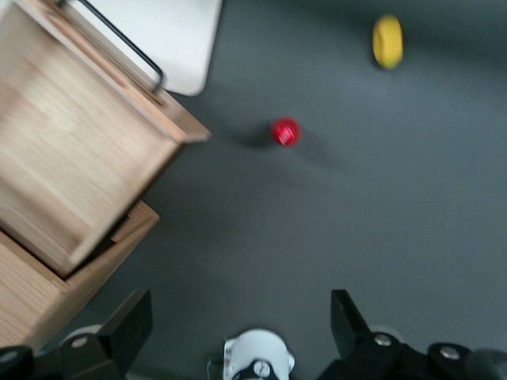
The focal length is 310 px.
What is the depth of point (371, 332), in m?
0.10
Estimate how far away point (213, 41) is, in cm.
62.4
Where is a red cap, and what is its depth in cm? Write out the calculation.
Position in the image: (285, 131)
Endpoints: (271, 131), (299, 131)
Span in pixels = 299 - 271 = 28 px
Physical span ~ 5.0 cm
Distance from the camera = focal length * physical span / span in pixels = 310 * 5.0 / 28 = 55.4 cm
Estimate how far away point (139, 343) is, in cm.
12.8
